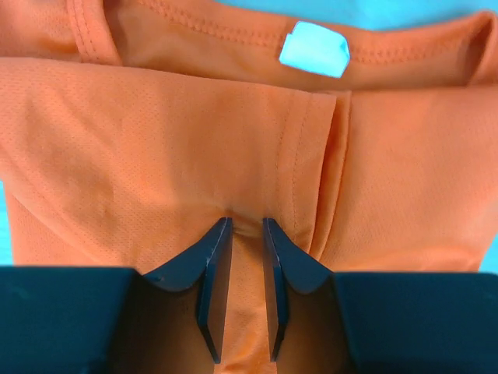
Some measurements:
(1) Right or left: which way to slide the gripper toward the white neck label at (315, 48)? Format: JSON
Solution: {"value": "right"}
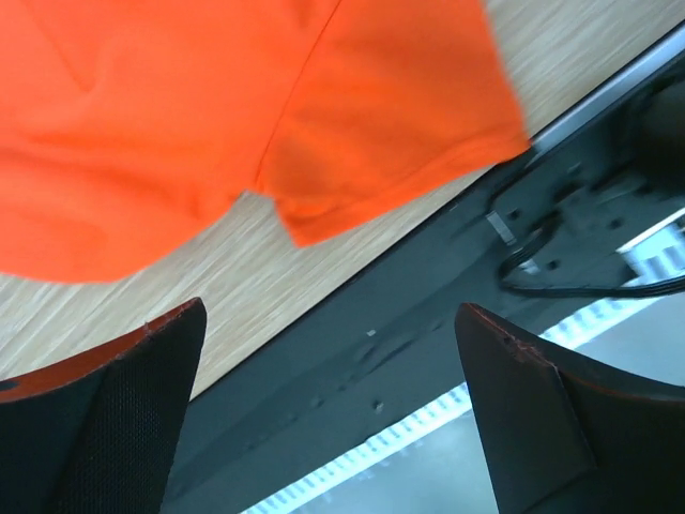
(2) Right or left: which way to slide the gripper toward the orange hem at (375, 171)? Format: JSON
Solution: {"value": "right"}
